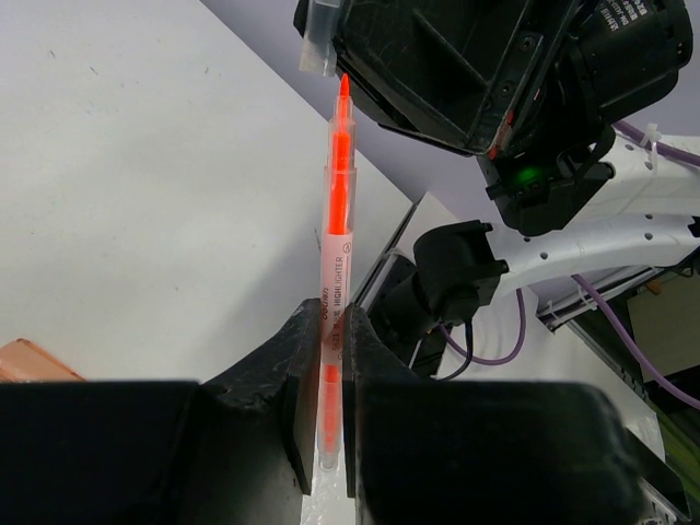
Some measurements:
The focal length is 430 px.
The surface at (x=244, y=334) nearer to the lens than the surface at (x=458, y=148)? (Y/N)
N
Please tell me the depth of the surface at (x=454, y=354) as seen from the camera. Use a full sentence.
The distance from the camera to the surface at (x=454, y=354) comes out to 55.1 cm.
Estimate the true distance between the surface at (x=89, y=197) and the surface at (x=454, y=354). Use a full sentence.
The surface at (x=89, y=197) and the surface at (x=454, y=354) are 44.0 cm apart.
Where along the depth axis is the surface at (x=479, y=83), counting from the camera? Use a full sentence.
Seen from the camera, the surface at (x=479, y=83) lies at a depth of 16.1 cm.
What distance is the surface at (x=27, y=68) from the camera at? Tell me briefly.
The surface at (x=27, y=68) is at a depth of 40.5 cm.
